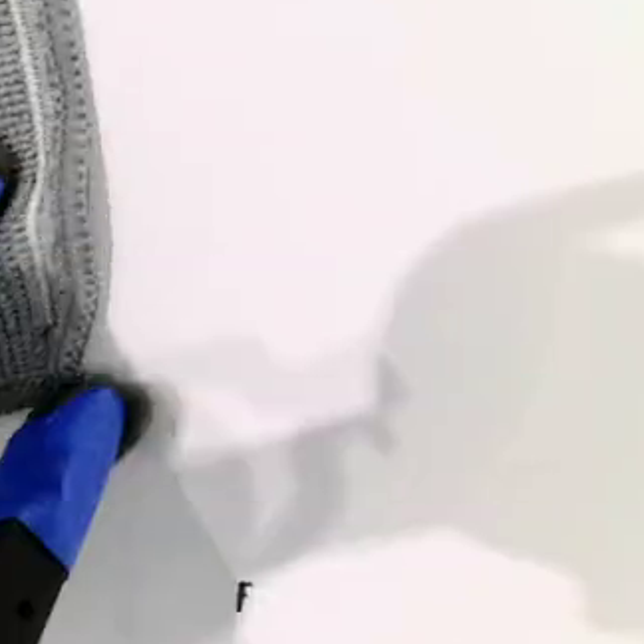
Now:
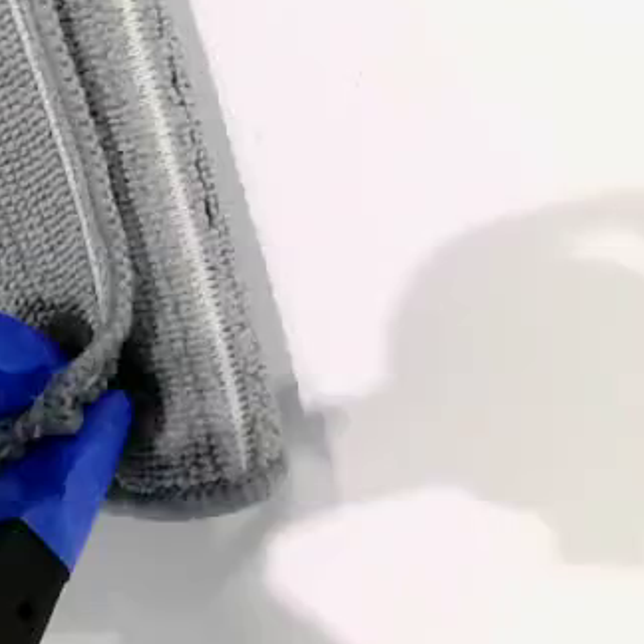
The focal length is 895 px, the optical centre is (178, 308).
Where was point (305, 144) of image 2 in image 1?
out of view
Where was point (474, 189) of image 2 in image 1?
out of view
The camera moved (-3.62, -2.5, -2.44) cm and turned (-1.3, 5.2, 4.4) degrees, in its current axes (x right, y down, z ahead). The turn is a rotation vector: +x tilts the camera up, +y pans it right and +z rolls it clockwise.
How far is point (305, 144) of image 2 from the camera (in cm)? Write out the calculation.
Same point in image 1: out of view, so can't triangulate
Depth ≈ 14.1 cm
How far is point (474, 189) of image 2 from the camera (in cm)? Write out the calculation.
Same point in image 1: out of view, so can't triangulate
Depth ≈ 13.4 cm
